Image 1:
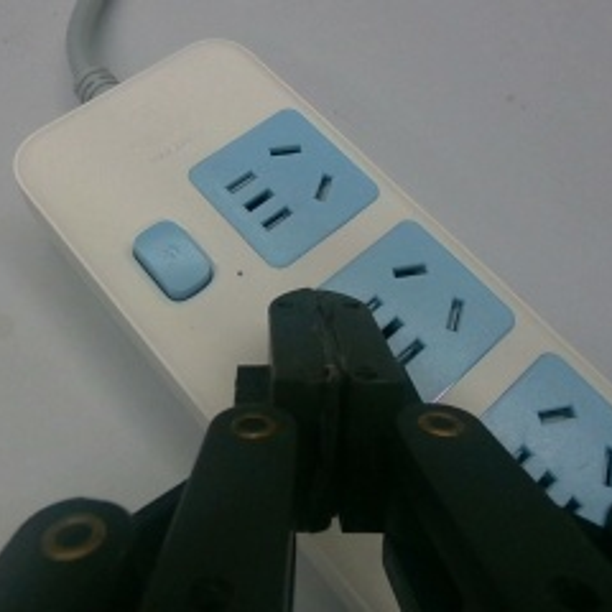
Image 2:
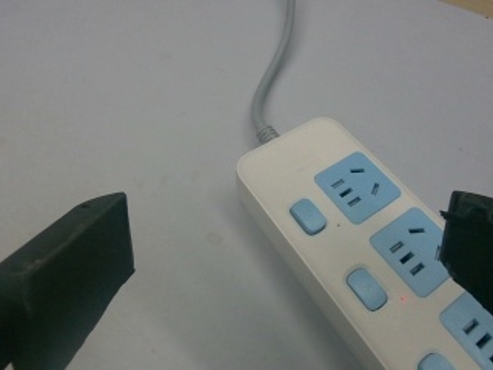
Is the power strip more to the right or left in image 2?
Right

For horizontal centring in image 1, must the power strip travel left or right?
Right

